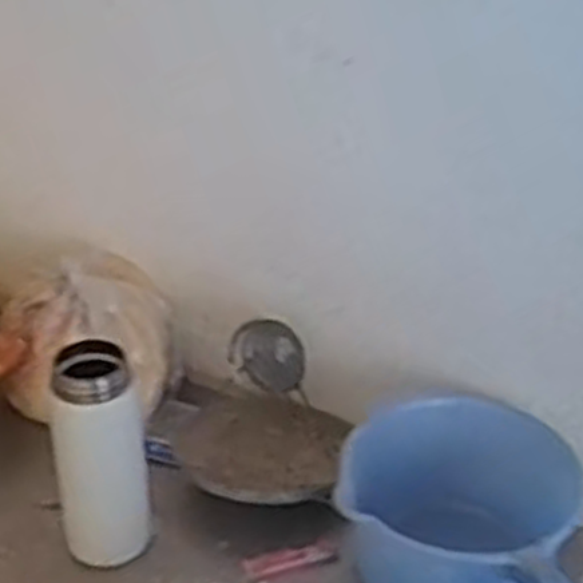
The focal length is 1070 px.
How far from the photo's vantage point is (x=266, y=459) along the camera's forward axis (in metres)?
0.941

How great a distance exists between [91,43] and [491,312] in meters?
0.405

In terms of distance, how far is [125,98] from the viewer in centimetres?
93.7

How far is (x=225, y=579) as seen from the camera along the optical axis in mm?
859

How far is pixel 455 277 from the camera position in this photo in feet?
2.817

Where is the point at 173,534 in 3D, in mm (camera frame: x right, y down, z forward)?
(-98, 203, 898)

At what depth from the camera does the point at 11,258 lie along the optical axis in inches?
43.61

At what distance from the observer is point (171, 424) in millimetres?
1024

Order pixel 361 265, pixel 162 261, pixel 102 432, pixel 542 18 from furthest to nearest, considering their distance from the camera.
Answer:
pixel 162 261, pixel 361 265, pixel 102 432, pixel 542 18

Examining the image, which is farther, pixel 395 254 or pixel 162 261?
pixel 162 261

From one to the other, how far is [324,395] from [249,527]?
0.143m

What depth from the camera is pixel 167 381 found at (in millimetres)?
1009

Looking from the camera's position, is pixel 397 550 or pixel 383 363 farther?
pixel 383 363

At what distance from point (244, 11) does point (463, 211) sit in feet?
0.751

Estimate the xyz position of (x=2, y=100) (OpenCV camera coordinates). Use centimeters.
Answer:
(-26.0, -17.2, 100.1)

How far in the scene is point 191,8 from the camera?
2.830 ft

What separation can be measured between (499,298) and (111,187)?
37.4 cm

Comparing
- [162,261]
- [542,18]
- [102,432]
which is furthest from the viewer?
[162,261]

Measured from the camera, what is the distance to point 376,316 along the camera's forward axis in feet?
3.009

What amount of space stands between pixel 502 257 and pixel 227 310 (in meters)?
0.285

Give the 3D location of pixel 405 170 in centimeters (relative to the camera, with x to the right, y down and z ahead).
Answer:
(8.9, -9.4, 82.7)

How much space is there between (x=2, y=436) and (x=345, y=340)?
0.334 m
